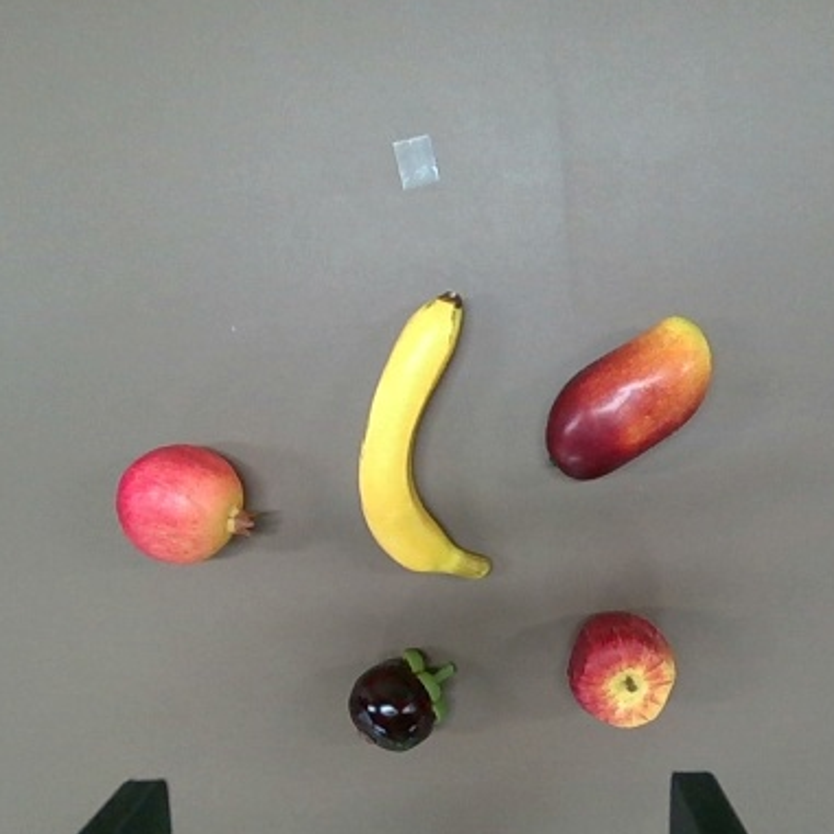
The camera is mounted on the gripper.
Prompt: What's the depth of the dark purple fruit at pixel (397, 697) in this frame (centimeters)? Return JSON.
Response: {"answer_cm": 56.1}

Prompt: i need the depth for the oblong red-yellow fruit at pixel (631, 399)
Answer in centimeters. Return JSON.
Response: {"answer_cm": 50.7}

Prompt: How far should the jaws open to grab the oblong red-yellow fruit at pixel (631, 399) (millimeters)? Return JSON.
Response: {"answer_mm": 61}

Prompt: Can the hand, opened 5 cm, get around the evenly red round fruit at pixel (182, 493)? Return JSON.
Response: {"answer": false}

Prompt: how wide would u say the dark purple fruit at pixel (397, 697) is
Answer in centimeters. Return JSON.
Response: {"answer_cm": 6.1}

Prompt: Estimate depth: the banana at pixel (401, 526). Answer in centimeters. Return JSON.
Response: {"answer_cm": 55.2}

